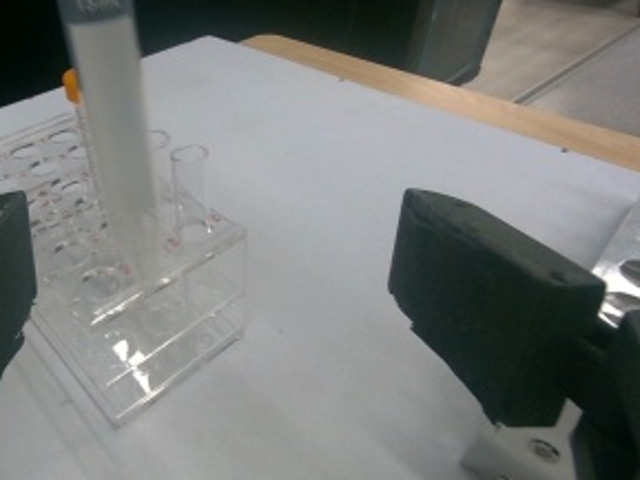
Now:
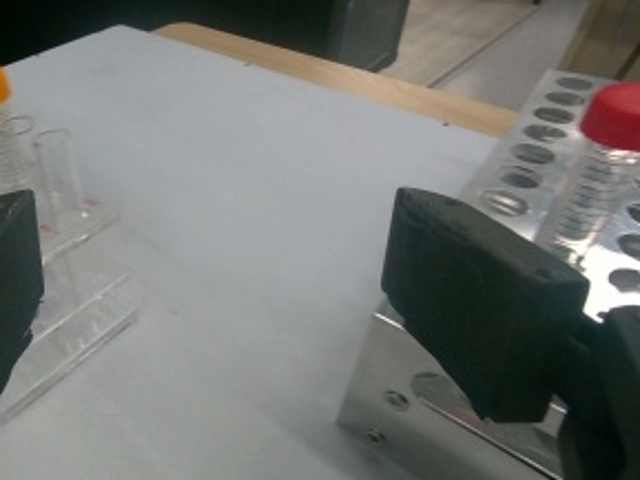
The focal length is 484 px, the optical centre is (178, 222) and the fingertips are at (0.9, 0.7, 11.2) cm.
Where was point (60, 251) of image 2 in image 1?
[188, 266]
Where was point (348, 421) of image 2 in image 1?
[476, 464]
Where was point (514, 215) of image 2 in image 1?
out of view
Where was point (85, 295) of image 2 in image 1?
[200, 310]
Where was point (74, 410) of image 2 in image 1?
[185, 423]
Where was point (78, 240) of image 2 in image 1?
[205, 256]
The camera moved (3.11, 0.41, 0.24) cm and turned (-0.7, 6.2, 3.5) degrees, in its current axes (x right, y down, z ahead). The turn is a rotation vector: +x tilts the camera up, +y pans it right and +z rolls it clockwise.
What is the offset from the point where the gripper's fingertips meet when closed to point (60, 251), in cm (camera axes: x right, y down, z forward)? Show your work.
Match in image 1: (188, 266)
Lens distortion: small
Corrected for the turn = (188, 266) rotated by (0.7, -6.2, -3.5) degrees = (138, 261)
Shift in x = 138 − 60 = 78 px
Pixels from centre = 138 − 178 = -40 px
Depth = (focal length × move right − pixels from centre × move ahead) / shift = (484 × 3.11 − (-40) × 0.24) / 78 = (1505.24 − (-9.6)) / 78 = 1514.84 / 78 = 19.4 cm
Right of the camera = (x − centre x) × depth / focal length = (60 − 178) × 19.4 / 484 = -4.7 cm
Down from the camera = (y − centre y) × depth / focal length = (251 − 222) × 19.4 / 484 = 1.2 cm
Offset = (right, down, depth) − fingertips = (-4.7, 1.2, 19.4) − (0.9, 0.7, 11.2) = (-5.6, 0.5, 8.2) cm
Is that point where the fingertips would close? no
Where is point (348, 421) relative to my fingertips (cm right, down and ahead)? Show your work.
Match in image 1: (476, 464)
Lens distortion: small
Corrected for the turn = (476, 464) rotated by (0.7, -6.2, -3.5) degrees = (419, 427)
Shift in x = 419 − 348 = 71 px
Pixels from centre = 419 − 178 = 241 px
Depth = (focal length × move right − pixels from centre × move ahead) / shift = (484 × 3.11 − 241 × 0.24) / 71 = (1505.24 − 57.84) / 71 = 1447.4 / 71 = 20.4 cm
Right of the camera = (x − centre x) × depth / focal length = (348 − 178) × 20.4 / 484 = 7.2 cm
Down from the camera = (y − centre y) × depth / focal length = (421 − 222) × 20.4 / 484 = 8.4 cm
Offset = (right, down, depth) − fingertips = (7.2, 8.4, 20.4) − (0.9, 0.7, 11.2) = (6.3, 7.7, 9.2) cm
Is that point where the fingertips would close? no
